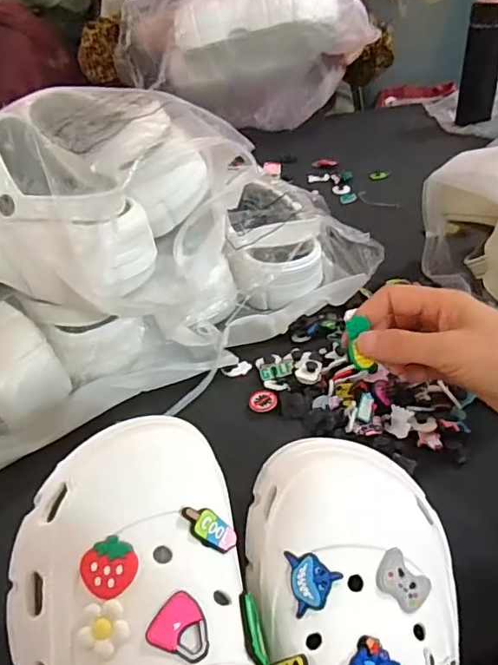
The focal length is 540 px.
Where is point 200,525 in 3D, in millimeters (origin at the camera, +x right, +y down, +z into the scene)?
(-23, 93, 258)

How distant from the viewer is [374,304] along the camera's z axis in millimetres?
347

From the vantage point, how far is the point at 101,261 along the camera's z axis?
388mm

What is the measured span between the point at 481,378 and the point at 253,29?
70.1 centimetres

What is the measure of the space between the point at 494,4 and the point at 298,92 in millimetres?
339

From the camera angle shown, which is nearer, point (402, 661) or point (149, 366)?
point (402, 661)

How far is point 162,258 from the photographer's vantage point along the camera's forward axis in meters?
0.528

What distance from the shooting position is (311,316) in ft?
1.845

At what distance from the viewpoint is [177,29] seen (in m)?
0.847

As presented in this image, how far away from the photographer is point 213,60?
86.2 cm

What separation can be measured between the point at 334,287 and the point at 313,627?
0.378 m

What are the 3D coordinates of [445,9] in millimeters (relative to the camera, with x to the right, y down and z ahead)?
(533, -872, 1471)

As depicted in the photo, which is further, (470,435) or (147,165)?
(147,165)

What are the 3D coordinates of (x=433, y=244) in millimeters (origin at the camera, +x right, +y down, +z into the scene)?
(212, -101, 613)

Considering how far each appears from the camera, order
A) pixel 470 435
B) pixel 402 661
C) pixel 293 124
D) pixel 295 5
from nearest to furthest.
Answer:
pixel 402 661
pixel 470 435
pixel 295 5
pixel 293 124

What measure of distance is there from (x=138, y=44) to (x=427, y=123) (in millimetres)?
531

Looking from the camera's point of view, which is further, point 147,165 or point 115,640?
point 147,165

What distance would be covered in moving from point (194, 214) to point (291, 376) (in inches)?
7.40

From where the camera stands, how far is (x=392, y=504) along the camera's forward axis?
10.55 inches

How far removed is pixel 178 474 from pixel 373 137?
0.933 meters

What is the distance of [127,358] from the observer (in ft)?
1.630

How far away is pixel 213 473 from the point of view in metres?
0.283

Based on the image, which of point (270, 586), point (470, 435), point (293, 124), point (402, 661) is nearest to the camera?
point (402, 661)
